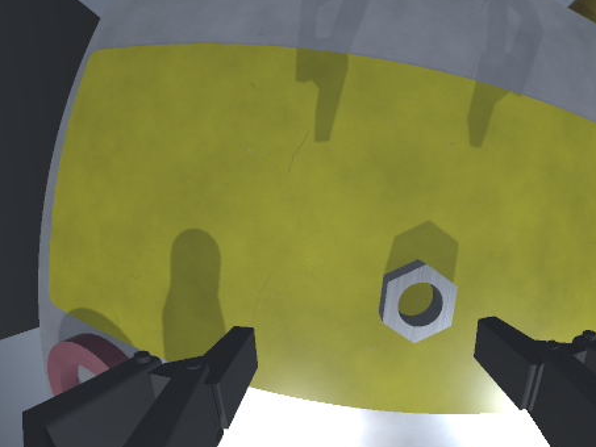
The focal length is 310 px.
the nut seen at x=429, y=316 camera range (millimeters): 160
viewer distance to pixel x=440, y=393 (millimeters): 170
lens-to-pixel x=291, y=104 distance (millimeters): 180
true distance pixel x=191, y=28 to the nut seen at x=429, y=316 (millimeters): 251
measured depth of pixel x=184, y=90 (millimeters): 191
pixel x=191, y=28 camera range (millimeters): 193
